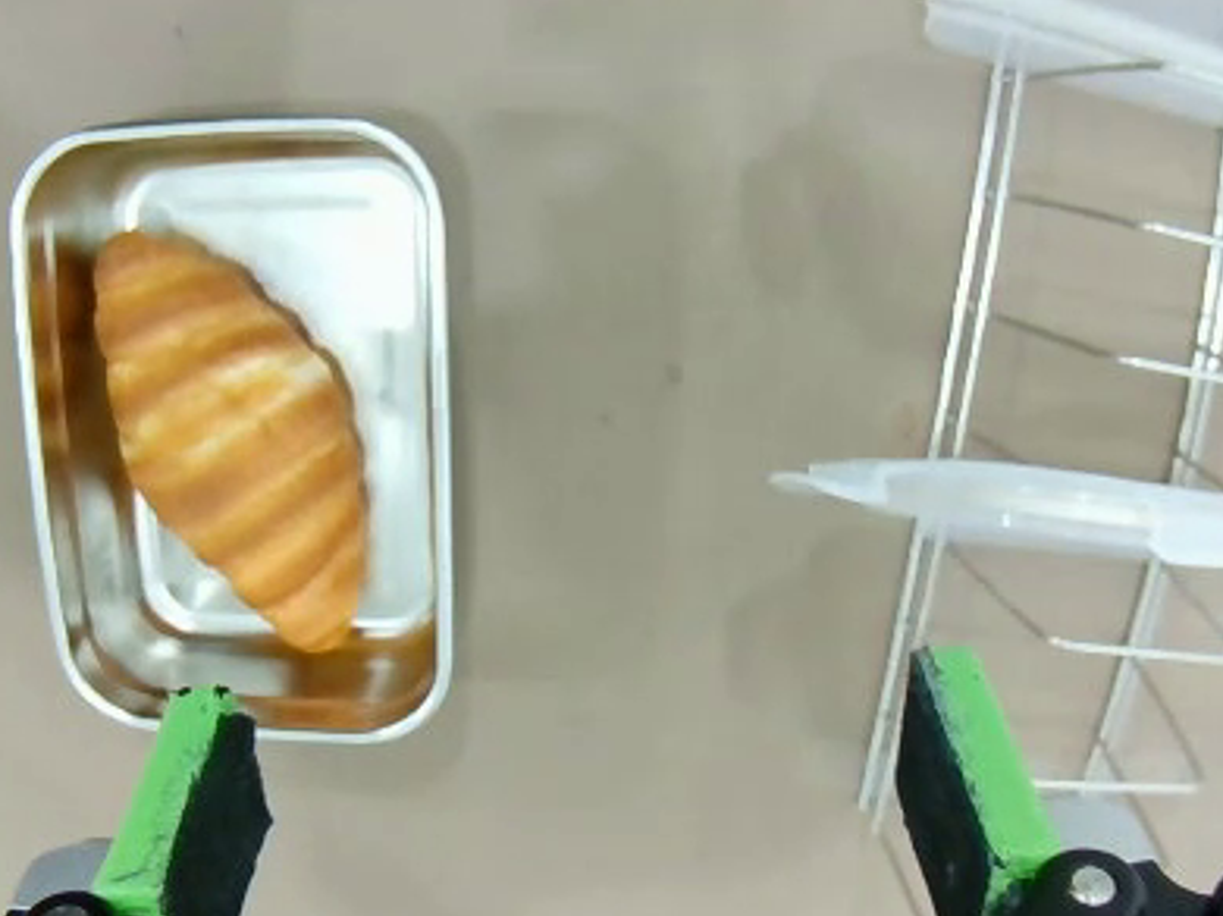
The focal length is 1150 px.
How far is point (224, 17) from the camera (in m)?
0.338
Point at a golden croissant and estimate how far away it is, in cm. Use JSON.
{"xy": [233, 415], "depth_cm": 32.7}
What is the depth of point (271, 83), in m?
0.343
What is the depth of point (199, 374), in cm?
32.7
